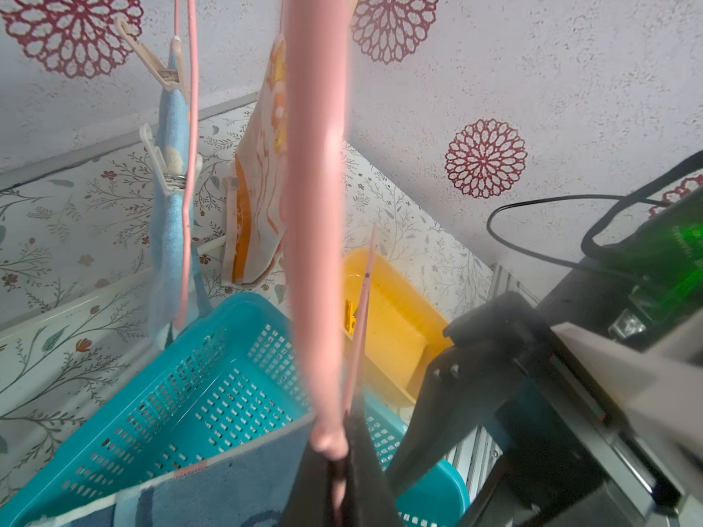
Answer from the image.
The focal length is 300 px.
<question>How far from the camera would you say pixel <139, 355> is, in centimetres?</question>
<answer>34.9</answer>
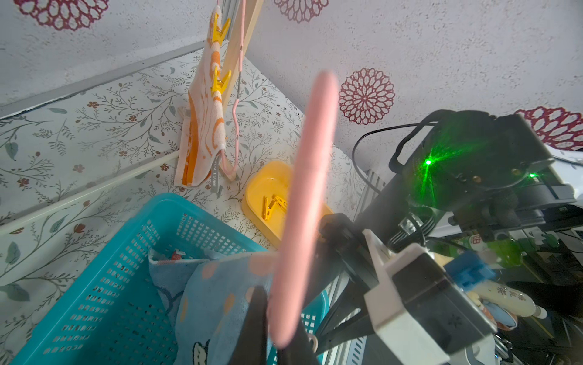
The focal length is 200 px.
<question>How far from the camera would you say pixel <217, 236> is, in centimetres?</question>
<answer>34.9</answer>
